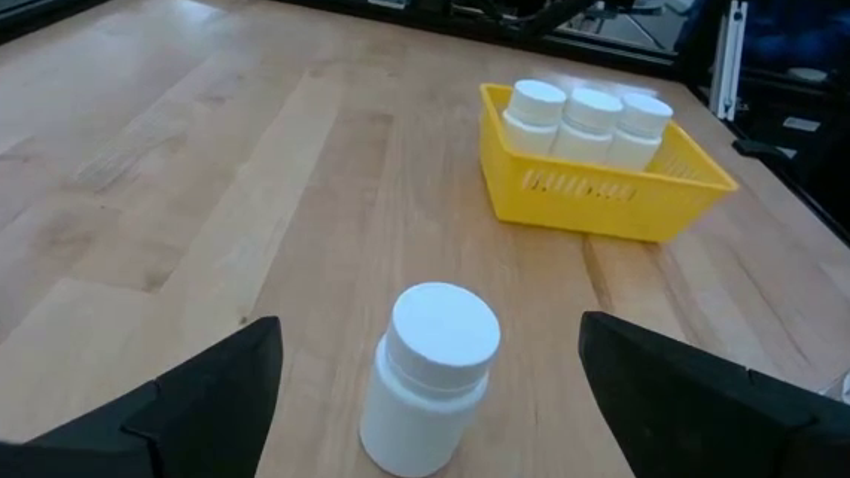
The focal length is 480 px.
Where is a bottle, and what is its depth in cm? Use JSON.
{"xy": [436, 346], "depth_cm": 14.7}
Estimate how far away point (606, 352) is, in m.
0.10
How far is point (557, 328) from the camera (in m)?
0.26
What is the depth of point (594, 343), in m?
0.10
